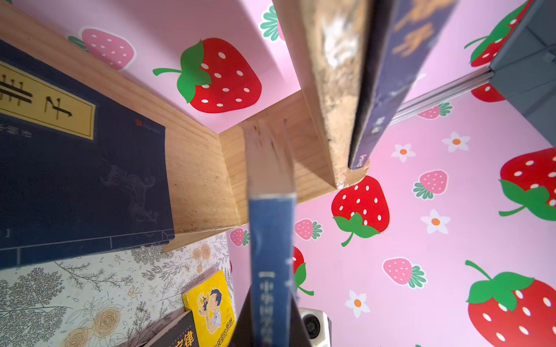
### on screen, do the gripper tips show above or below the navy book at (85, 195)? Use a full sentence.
The gripper tips appear below the navy book at (85, 195) in the camera image.

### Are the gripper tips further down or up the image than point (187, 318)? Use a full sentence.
The gripper tips are further up in the image.

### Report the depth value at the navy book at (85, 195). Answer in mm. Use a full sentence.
Relative to the camera, the navy book at (85, 195) sits at a depth of 156 millimeters.

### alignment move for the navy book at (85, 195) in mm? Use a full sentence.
To face the navy book at (85, 195) head-on, the hand should translate 149 millimeters to the left and 7 millimeters up.

